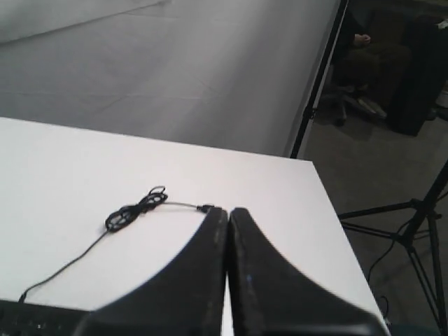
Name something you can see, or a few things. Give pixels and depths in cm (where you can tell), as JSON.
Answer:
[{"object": "coiled cable", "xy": [134, 210]}, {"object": "black pole", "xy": [319, 76], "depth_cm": 101.2}]

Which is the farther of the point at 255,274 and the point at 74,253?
the point at 74,253

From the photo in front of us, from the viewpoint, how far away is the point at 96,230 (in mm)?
435

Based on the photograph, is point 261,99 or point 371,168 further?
point 371,168

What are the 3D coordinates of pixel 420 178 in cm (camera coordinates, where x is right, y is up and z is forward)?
(110.0, -13.8, 194.1)

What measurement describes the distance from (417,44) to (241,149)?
1809 mm

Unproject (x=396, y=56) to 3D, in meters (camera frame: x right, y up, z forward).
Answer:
(1.115, 0.630, 2.245)

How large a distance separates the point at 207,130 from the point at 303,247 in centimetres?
63.3

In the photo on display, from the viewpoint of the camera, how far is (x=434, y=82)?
2256 mm

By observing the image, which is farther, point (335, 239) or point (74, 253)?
point (335, 239)

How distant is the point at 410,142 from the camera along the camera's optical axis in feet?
7.695

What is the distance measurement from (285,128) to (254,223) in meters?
1.019

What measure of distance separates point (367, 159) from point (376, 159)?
2.56 inches

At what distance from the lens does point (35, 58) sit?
0.906 m

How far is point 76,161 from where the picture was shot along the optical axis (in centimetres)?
54.5

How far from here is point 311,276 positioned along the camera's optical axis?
437mm

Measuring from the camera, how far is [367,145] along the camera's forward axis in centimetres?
218.1

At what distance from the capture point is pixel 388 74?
2.347 m
